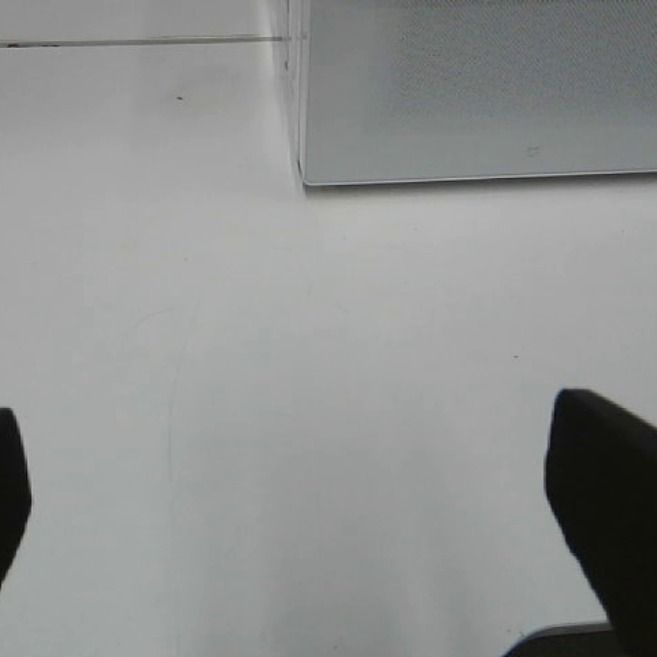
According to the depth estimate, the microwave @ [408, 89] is 47.7 cm from the camera.
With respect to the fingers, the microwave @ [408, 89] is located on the right.
